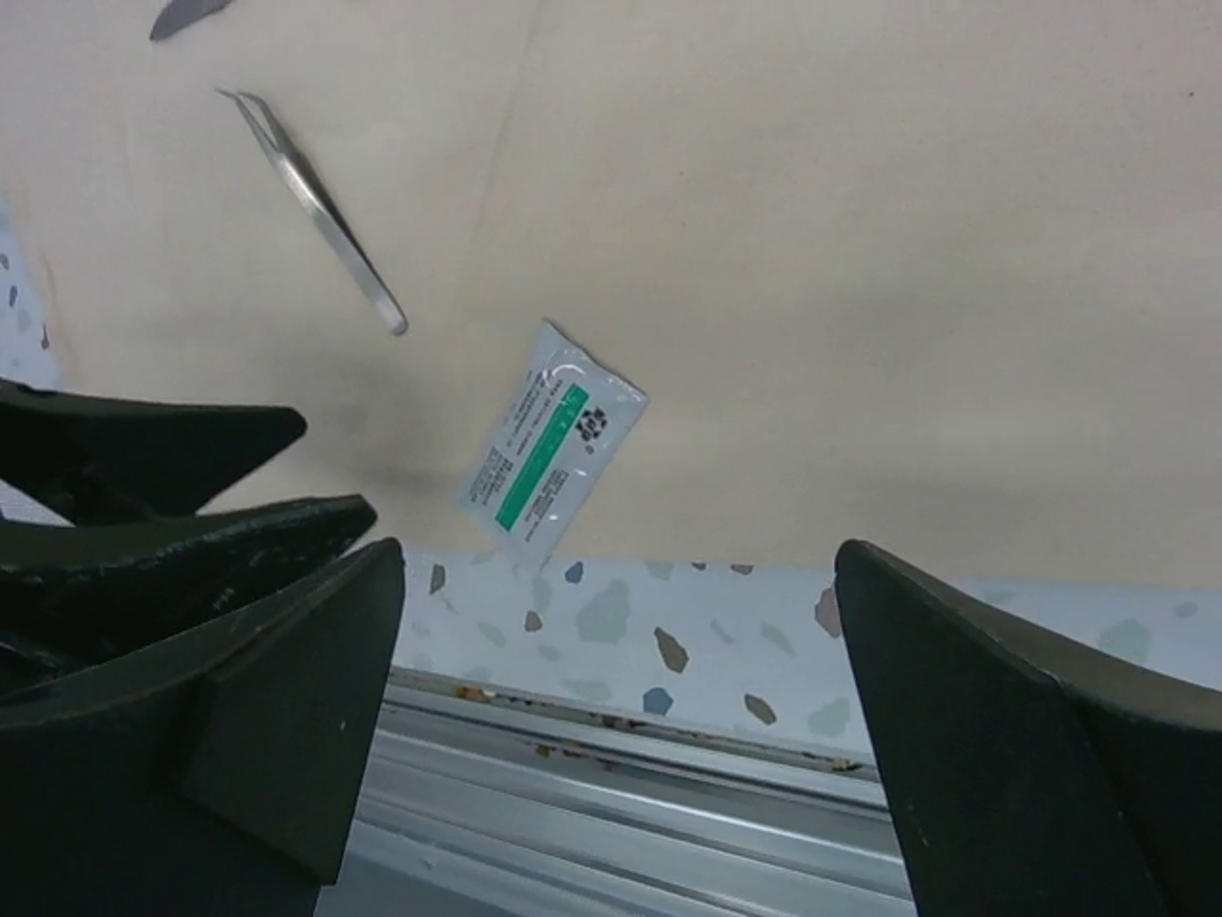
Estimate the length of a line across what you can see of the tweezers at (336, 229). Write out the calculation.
True span ≈ 12.0 cm
Endpoints: (239, 93), (408, 329)
Span in pixels = √((408 − 239)² + (329 − 93)²) = 290 px
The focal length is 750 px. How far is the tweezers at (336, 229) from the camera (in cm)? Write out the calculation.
Depth = focal length × true span / span in pixels = 750 × 12.0 / 290 = 31.0 cm
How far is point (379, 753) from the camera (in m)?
0.389
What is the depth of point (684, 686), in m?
0.287
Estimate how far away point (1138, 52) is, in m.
0.172
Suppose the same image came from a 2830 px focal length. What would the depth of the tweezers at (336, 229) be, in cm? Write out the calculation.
Depth = focal length × true span / span in pixels = 2830 × 12.0 / 290 = 117.1 cm
